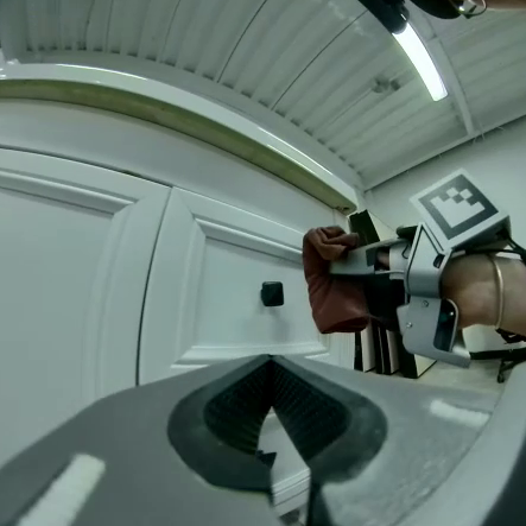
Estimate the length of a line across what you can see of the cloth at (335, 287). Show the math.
True size ~ 12.9 cm
Edge pixels: (327, 227), (341, 331)
Size in the image = sqrt((341 - 327)**2 + (331 - 227)**2) = 105 px
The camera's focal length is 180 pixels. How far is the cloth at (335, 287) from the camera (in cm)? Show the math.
Depth = focal length * true size / size in the image = 180 * 12.9 / 105 = 22.1 cm
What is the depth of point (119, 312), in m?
0.137
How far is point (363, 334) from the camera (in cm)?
153.9
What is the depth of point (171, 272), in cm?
17.3
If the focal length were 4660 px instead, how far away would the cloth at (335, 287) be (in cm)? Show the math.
Depth = focal length * true size / size in the image = 4660 * 12.9 / 105 = 572.5 cm
